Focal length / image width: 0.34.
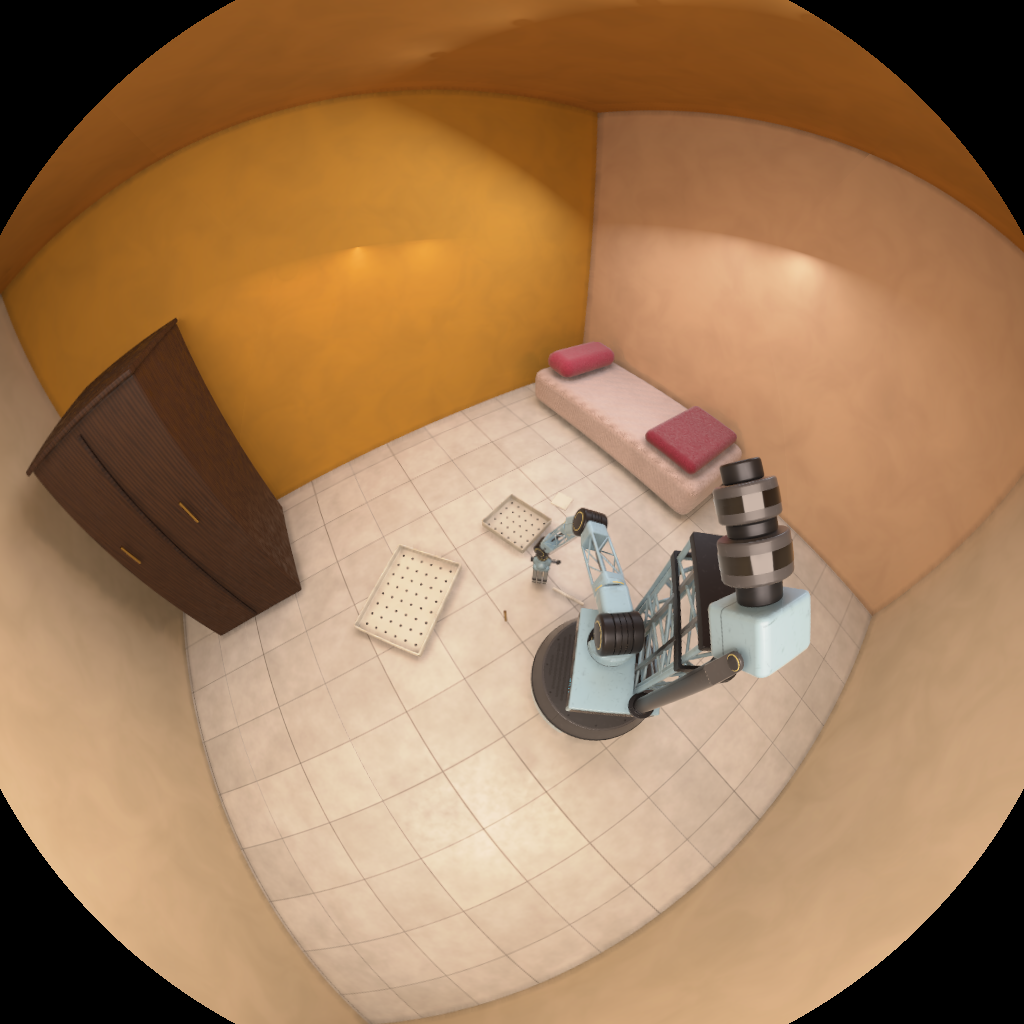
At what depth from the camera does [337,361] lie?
2067mm

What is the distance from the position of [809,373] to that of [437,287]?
102.49 inches

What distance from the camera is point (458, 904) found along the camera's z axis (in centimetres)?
88.4

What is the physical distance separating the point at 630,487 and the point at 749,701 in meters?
1.659

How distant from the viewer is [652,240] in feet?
6.503

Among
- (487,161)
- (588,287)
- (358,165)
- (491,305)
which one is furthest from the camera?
(588,287)

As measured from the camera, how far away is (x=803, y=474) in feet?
6.284

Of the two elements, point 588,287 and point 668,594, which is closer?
point 668,594

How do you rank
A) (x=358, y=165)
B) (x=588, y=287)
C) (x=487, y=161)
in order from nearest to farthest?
1. (x=358, y=165)
2. (x=487, y=161)
3. (x=588, y=287)

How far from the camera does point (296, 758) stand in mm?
1311

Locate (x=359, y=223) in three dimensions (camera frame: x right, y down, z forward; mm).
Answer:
(-927, -1755, 1480)

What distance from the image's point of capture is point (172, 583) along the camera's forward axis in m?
1.256

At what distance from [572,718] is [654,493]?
1699 millimetres

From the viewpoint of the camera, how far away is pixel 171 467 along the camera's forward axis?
3.230 ft

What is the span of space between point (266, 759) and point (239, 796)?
360mm

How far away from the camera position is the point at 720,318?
1.934 meters

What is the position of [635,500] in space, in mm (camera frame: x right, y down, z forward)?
(869, -81, 2366)

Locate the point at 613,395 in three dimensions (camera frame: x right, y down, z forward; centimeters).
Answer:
(81.3, -93.3, 262.8)

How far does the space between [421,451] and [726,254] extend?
2.740 m

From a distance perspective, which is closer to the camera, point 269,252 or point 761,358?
point 269,252

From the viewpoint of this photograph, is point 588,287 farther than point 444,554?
Yes

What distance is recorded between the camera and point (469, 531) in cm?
223.3

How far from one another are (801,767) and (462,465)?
3.083 m
